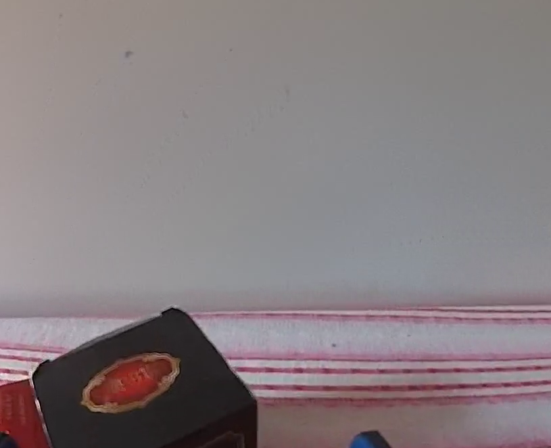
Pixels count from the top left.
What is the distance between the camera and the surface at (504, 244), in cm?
Roughly 20.6 centimeters from the viewpoint.

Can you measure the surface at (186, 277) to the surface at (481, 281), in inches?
I'd say 6.5 inches.

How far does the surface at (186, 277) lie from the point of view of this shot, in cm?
Around 20.8 centimeters.

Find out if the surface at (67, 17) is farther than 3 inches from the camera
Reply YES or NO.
YES

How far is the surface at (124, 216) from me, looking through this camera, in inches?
Looks like 7.4 inches.

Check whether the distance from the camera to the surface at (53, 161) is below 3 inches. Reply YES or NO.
NO

